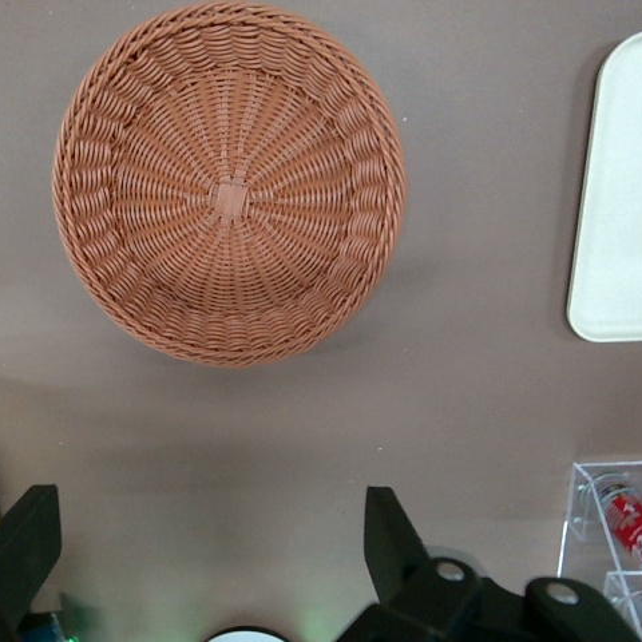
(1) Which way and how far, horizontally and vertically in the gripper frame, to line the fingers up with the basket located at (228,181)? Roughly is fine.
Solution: 1 centimetre left; 13 centimetres up
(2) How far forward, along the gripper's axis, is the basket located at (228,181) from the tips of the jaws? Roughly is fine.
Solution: about 33 centimetres
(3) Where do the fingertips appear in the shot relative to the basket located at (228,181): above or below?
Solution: below
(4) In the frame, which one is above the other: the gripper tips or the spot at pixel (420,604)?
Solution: the gripper tips
